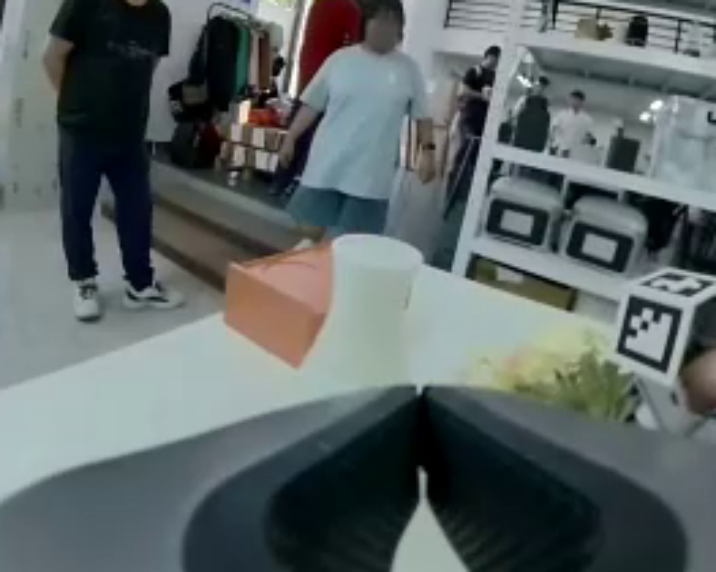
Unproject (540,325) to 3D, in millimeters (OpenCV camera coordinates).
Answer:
(305, 76, 667)

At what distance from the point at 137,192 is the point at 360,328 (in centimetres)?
178.8

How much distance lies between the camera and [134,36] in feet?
4.327

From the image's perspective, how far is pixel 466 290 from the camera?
76.1 cm

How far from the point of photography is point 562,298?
1.416m

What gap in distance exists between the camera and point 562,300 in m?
1.417

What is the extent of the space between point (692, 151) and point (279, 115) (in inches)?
122.17

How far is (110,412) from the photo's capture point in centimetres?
34.7

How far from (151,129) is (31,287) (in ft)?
6.914

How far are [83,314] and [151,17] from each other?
1310 mm

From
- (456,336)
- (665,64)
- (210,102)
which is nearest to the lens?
(456,336)

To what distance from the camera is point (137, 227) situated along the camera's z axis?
1.765 m

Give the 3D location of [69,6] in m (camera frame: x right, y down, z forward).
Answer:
(-1.118, -0.956, 1.149)

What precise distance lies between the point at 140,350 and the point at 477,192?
1232mm

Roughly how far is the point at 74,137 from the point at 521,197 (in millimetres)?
1795

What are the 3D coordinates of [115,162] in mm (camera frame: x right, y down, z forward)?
(-1051, -483, 1598)

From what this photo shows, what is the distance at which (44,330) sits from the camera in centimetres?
161.4

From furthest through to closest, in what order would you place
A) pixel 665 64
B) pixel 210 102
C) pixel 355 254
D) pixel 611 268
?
1. pixel 210 102
2. pixel 611 268
3. pixel 665 64
4. pixel 355 254

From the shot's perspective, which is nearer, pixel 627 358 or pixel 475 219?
pixel 627 358

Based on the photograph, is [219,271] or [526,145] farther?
[219,271]

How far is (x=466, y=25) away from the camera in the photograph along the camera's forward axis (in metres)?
6.203

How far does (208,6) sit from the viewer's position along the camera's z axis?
322.1 centimetres
